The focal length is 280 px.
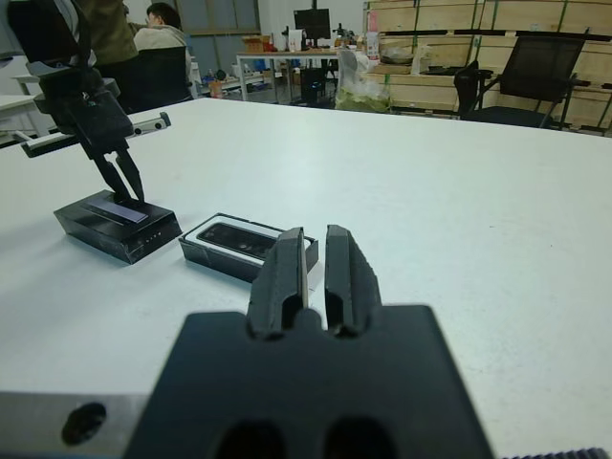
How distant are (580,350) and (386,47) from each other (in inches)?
123.37

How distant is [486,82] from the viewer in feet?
7.362

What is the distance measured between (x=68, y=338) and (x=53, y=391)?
0.039m

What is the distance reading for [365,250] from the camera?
0.814 feet

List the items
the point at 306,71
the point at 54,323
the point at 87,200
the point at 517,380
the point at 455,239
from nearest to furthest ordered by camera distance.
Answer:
the point at 517,380
the point at 54,323
the point at 455,239
the point at 87,200
the point at 306,71

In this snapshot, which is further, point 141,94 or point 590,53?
point 590,53

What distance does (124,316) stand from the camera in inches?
7.66

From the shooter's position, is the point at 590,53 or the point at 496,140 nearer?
the point at 496,140

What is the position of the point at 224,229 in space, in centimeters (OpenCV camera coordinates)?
(-7.9, -1.3, 24.3)

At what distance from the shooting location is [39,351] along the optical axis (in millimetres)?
173

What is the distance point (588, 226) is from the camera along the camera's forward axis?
0.270 metres

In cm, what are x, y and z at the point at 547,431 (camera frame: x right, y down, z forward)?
(11.0, 8.9, 13.1)

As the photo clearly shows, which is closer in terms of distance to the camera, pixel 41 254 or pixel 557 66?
pixel 41 254

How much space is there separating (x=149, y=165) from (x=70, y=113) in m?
0.203

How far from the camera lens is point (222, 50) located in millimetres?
4014

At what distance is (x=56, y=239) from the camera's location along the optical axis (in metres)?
0.278

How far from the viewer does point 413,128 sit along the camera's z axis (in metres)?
0.557

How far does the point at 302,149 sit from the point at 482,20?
279.7 cm

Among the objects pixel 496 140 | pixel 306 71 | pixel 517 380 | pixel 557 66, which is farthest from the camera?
pixel 306 71

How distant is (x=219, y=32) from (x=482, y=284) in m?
5.016

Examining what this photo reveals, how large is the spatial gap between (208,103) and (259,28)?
177.41 inches

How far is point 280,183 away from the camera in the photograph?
1.212ft

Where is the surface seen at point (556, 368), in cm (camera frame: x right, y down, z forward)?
(13.5, 6.9, 15.6)
